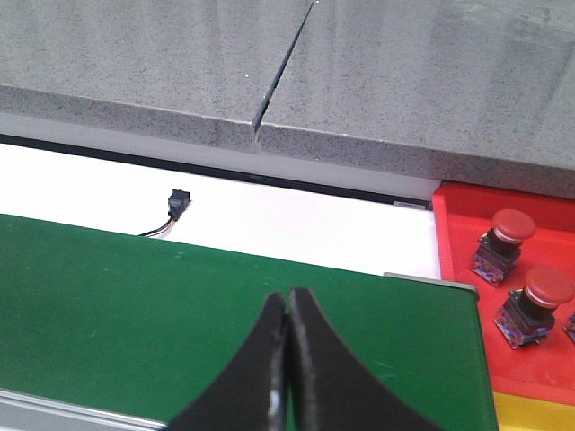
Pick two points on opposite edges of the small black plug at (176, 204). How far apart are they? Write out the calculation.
True span ≈ 3.6 cm
Edges: (170, 217), (184, 190)
Apparent span = √((184 − 170)² + (217 − 190)²) = 30 px
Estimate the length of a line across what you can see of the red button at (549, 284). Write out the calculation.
True span ≈ 3.4 cm
Edges: (549, 268), (549, 307)
Apparent span = 307 − 268 = 39 px
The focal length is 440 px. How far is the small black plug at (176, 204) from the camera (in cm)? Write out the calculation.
Depth = focal length × true span ÷ apparent span = 440 × 3.6 ÷ 30 = 52.8 cm
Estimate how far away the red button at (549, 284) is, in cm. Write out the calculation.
Depth = focal length × true span ÷ apparent span = 440 × 3.4 ÷ 39 = 38.4 cm
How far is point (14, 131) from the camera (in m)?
0.59
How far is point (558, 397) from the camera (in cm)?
34.1
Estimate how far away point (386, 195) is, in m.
0.55
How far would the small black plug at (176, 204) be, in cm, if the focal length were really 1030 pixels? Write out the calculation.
Depth = focal length × true span ÷ apparent span = 1030 × 3.6 ÷ 30 = 123.6 cm
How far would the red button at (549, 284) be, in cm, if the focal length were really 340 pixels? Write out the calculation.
Depth = focal length × true span ÷ apparent span = 340 × 3.4 ÷ 39 = 29.6 cm
